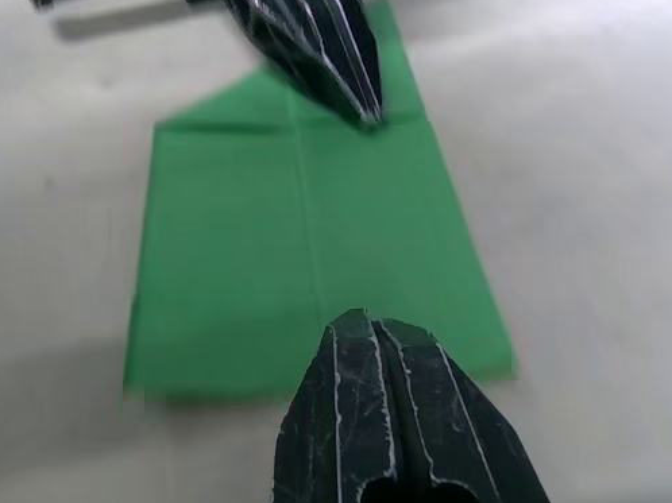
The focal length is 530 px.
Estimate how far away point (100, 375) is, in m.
0.097
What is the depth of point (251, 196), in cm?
12.6
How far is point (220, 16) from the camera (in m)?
0.163
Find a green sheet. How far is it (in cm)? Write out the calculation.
Location: (289, 219)
Edges: (136, 296), (450, 184)
Apparent size = sqrt((450 - 136)**2 + (296 - 184)**2) = 333 px
Real size ~ 7.6 cm
Distance = focal length * real size / apparent size = 530 * 7.6 / 333 = 12.1 cm
